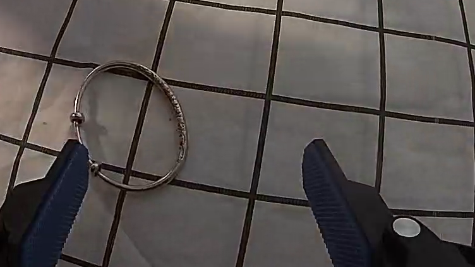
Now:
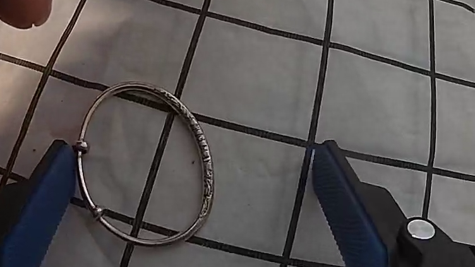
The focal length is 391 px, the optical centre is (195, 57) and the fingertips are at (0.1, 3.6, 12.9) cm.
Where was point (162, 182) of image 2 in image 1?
[145, 137]
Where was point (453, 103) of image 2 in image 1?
[404, 54]
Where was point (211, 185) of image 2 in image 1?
[185, 136]
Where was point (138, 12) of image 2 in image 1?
[119, 3]
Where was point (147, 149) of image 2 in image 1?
[132, 112]
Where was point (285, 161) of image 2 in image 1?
[247, 112]
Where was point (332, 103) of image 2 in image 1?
[287, 62]
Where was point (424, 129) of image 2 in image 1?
[373, 78]
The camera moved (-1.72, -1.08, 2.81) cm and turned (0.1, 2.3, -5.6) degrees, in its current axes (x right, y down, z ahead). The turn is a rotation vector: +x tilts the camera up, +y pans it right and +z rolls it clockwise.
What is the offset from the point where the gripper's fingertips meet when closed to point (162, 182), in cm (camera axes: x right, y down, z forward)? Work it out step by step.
Same point in image 1: (145, 137)
Lens distortion: small
With the camera's turn undone = (145, 137) rotated by (-0.1, -2.3, 5.6) degrees = (121, 132)
Shift in y = 132 - 182 = -50 px
Pixels from centre = 132 - 57 = 75 px
Depth = (focal length · move down - pixels from centre · move ahead) / shift = (391 · (-1.08) - 75 · 2.81) / (-50) = (-422.28 - 210.75) / (-50) = -633.03 / (-50) = 12.7 cm
Right of the camera = (x - centre x) · depth / focal length = (162 - 195) · 12.7 / 391 = -1.1 cm
Down from the camera = (y - centre y) · depth / focal length = (182 - 57) · 12.7 / 391 = 4.1 cm
From the fingertips = (right, down, depth) - fingertips = (-1.1, 4.1, 12.7) - (0.1, 3.6, 12.9) = (-1.2, 0.5, -0.2) cm
Is that point where the fingertips would close? yes
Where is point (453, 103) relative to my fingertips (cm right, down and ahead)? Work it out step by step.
Same point in image 1: (404, 54)
Lens distortion: too large to triangulate
Depth ≈ 12.9 cm
Right of the camera ≈ 10.2 cm
Down from the camera ≈ 1.8 cm
From the fingertips = (right, down, depth) - fingertips = (10.2, 1.8, 12.9) - (0.1, 3.6, 12.9) = (10.1, -1.8, 0.0) cm
Is that point where the fingertips would close? no
